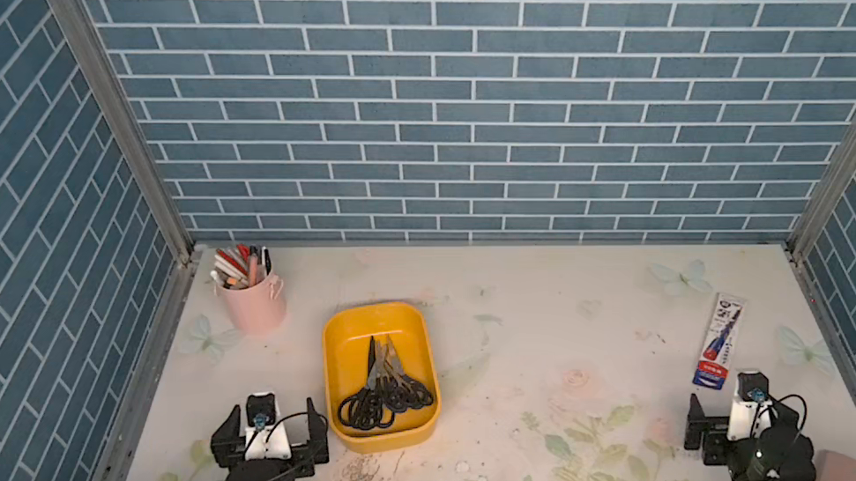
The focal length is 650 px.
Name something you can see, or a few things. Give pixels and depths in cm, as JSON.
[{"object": "pink pen holder cup", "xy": [256, 307], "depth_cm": 106.3}, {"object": "pens in pink cup", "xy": [241, 266], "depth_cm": 106.3}]
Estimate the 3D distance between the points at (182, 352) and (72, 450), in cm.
22.1
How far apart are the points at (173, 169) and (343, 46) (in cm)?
39.8
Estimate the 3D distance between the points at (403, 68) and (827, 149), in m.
0.737
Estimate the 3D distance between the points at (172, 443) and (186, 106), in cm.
53.0
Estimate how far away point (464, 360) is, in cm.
105.7
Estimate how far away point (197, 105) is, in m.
1.037
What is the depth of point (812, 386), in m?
1.060
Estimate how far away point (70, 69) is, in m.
0.941
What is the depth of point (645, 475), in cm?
94.2
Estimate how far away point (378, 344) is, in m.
1.084
